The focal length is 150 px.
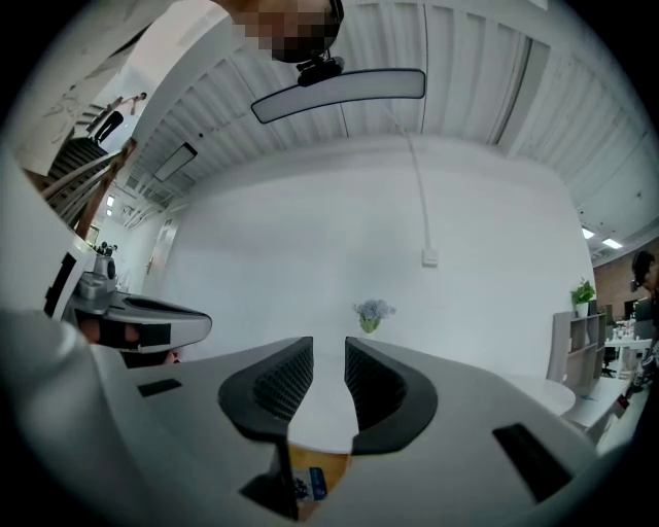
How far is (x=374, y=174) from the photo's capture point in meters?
1.114

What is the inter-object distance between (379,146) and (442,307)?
140.2cm

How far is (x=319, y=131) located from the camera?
4.427 feet

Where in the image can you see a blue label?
(308, 482)

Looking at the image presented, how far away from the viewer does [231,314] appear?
105.5 centimetres

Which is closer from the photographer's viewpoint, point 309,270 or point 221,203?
point 309,270

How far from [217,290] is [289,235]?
31.77 inches

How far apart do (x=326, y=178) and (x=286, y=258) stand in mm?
751

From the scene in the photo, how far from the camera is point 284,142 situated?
4.948 ft

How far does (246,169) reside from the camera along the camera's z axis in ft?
5.498

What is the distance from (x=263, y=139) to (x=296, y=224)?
129.2 cm

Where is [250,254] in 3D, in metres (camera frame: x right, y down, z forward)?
(-0.638, -0.049, 1.173)

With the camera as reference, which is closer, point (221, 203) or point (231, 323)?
point (231, 323)

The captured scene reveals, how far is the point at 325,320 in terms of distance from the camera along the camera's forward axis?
2.841 ft

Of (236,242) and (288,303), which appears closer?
(288,303)

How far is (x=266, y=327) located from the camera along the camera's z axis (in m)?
0.947

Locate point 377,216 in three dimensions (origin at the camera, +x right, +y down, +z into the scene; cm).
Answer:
(31.3, -29.3, 99.0)

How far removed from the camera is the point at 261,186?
56.61 inches
